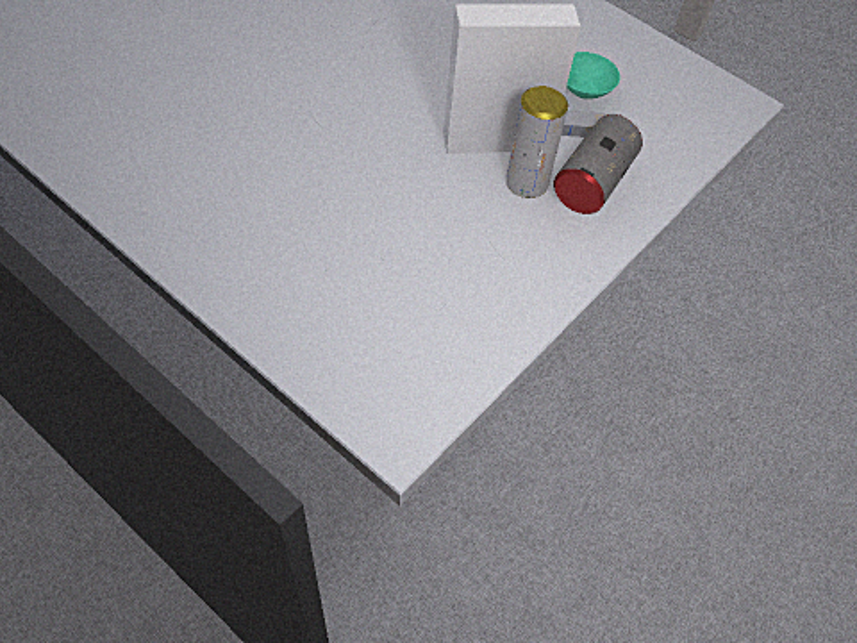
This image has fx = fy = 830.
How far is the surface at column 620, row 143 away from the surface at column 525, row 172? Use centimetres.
12.2 cm

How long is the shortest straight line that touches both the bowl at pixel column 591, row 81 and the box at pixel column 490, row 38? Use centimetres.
6.0 cm

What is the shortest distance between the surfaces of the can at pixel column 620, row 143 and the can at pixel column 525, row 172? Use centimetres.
0.7 cm

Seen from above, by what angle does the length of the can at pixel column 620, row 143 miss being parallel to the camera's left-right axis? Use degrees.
58°

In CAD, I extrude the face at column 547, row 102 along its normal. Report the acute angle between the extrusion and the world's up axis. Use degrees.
0°

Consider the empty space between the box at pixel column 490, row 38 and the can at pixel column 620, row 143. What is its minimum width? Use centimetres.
3.6 cm

